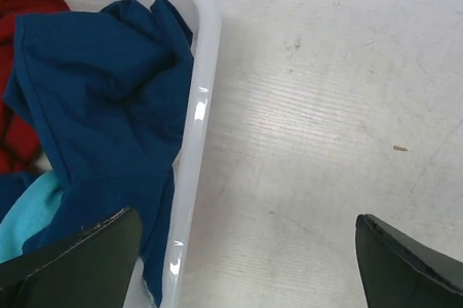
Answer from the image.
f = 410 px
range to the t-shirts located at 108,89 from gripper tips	6.7 in
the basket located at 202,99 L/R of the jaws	left
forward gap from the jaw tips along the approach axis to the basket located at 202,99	4.4 in
